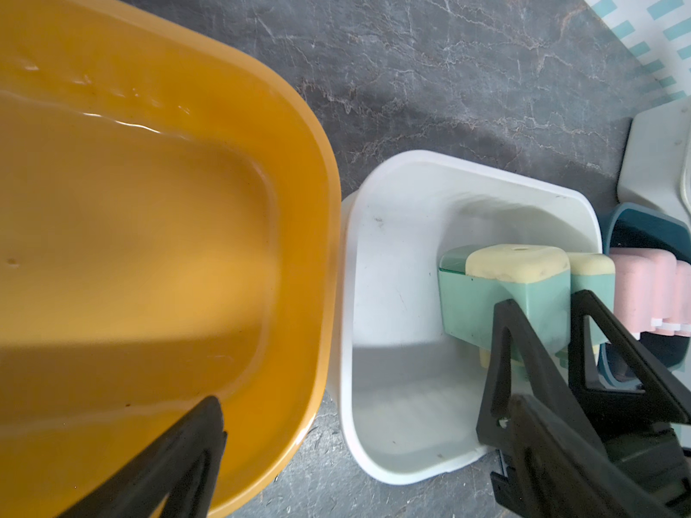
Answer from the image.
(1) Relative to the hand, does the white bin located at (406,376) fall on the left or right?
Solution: I'd say right.
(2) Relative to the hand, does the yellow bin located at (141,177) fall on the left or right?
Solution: I'd say left.
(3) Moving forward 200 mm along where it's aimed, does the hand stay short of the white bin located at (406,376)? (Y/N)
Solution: N
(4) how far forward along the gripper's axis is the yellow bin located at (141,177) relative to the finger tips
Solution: It's 8.0 cm.
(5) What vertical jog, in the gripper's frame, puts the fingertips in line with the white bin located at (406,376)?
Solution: It's 9.4 cm down.
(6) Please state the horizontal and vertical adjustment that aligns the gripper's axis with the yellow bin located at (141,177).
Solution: It's 10.8 cm left and 5.5 cm up.
